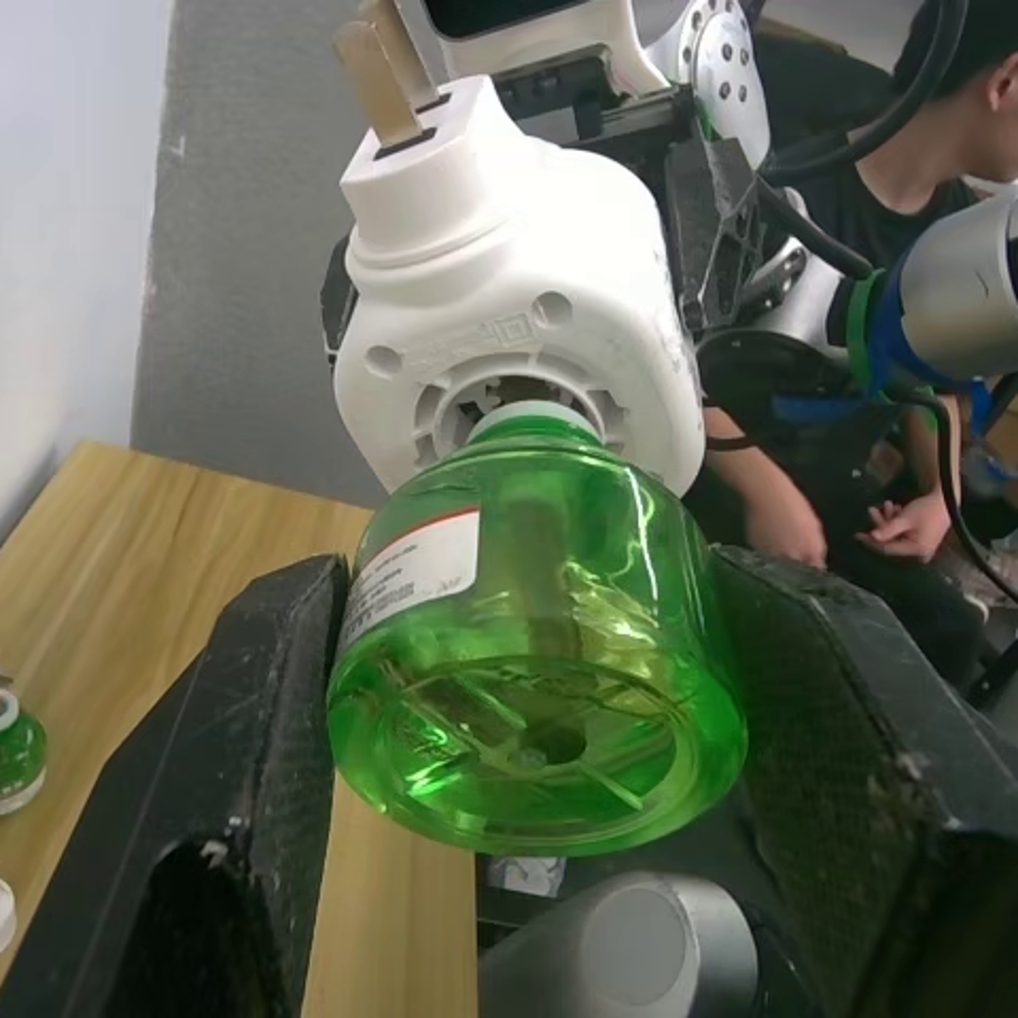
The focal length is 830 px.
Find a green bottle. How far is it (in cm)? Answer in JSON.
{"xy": [533, 700], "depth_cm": 8.0}
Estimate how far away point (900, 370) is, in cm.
31.1
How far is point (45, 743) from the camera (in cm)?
37.9
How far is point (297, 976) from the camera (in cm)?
6.9
